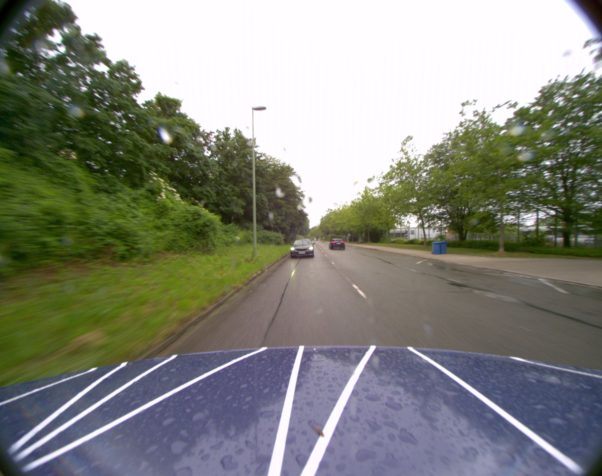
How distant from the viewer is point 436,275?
29.5 ft

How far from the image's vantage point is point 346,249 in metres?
25.6

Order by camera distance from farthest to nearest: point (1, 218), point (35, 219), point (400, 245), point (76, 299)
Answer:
point (400, 245) > point (35, 219) > point (1, 218) > point (76, 299)

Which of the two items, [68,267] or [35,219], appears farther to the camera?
[68,267]

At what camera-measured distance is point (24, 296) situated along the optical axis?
13.7 ft

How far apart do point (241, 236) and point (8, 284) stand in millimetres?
18424

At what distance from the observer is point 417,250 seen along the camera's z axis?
22604 millimetres

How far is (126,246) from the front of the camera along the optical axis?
25.8 feet

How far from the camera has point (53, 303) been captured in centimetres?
401

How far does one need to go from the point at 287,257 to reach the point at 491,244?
1854cm

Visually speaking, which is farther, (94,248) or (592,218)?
(592,218)

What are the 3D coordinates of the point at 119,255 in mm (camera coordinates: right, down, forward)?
(-6494, 550, 7514)

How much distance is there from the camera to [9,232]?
4.74m

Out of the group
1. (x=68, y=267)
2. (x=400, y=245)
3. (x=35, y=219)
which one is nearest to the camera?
(x=35, y=219)

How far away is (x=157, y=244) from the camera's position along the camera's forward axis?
35.4ft

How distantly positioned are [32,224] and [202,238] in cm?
721

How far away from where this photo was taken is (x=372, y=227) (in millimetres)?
48940

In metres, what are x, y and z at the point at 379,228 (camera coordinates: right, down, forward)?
(16.89, -2.50, 46.00)

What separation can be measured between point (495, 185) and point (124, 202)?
79.2ft

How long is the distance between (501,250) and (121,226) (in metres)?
22.3

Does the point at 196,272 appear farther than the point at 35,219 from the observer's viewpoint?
Yes

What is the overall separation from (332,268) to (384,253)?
11817 mm

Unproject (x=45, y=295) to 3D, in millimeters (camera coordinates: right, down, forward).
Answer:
(-5405, 1153, 4448)
